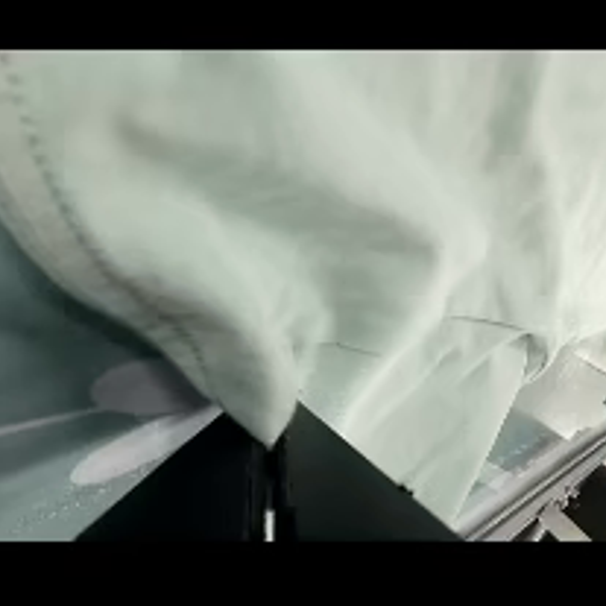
Tell me the distance from the camera to the point at (159, 182). I need it in centimetres.
Answer:
11.9 centimetres
Camera-to-point at (7, 264) range (centimetres)?
Answer:
10.5 centimetres
Figure out whether the point at (182, 206) or the point at (74, 115) is nearer the camera.
Answer:
the point at (74, 115)
